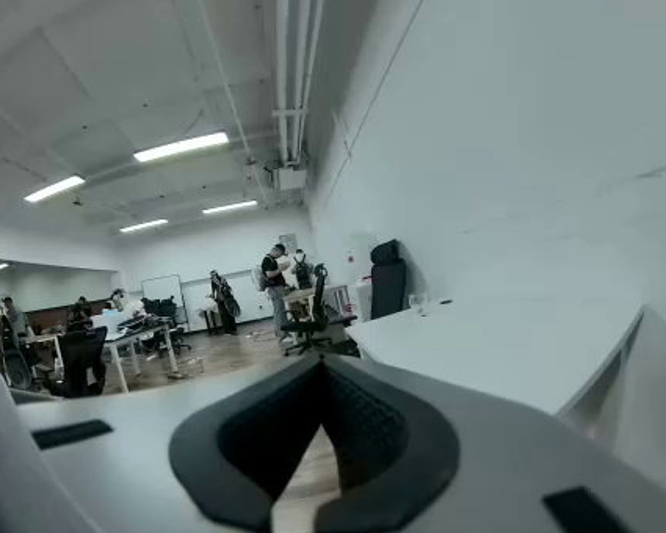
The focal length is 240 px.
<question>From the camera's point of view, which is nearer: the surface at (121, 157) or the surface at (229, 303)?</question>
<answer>It looks like the surface at (121, 157) is nearer.</answer>
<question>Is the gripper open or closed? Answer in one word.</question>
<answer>Closed</answer>
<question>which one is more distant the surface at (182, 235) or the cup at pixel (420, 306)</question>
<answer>It would be the surface at (182, 235).</answer>
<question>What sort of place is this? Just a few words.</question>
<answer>An office-like workspace with white walls</answer>
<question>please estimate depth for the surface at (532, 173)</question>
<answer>Its depth is about 0.62m.</answer>
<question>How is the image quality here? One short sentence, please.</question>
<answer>The picture is somewhat soft and grainy, with a cool, muted tint.</answer>
